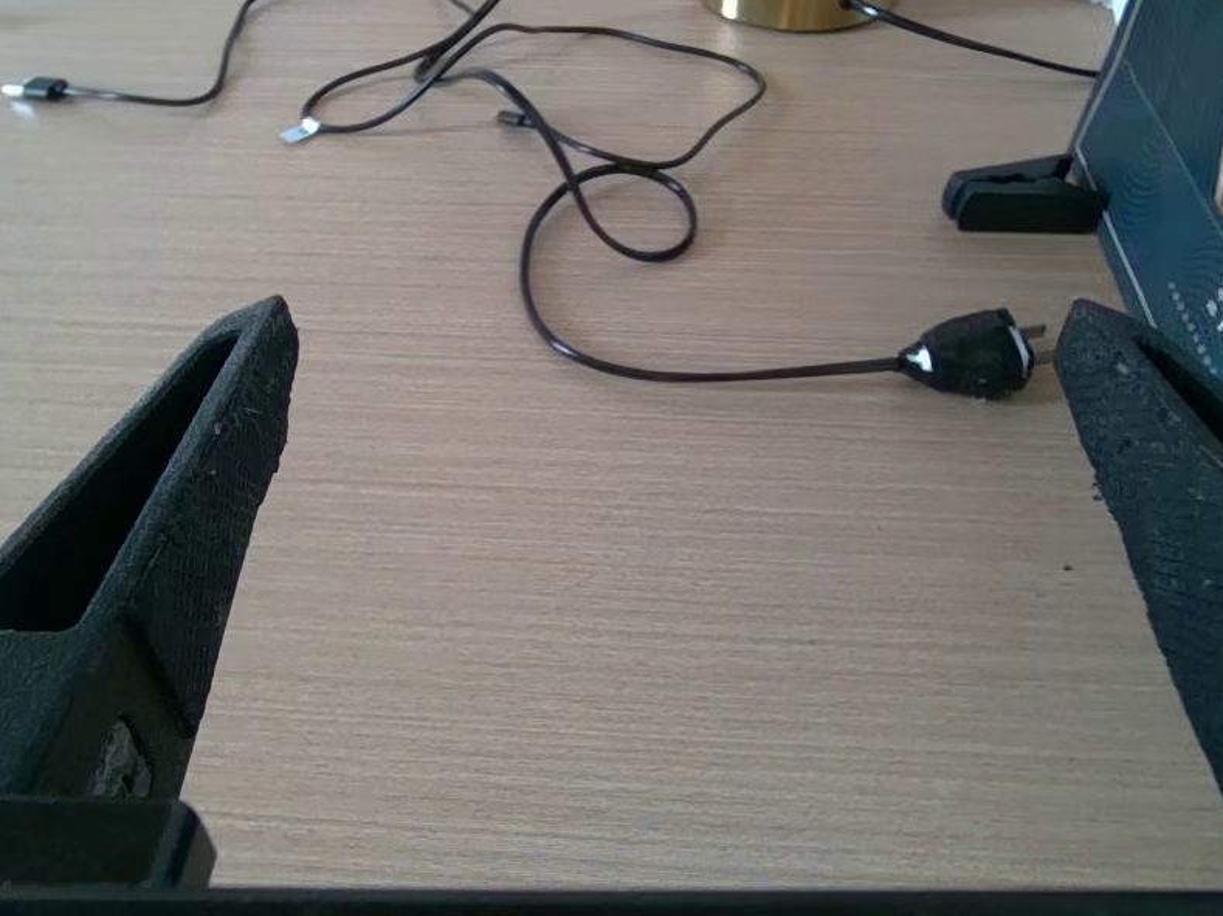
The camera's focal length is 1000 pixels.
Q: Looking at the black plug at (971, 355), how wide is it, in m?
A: 0.040 meters
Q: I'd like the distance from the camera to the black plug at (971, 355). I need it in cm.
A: 34.4 centimeters
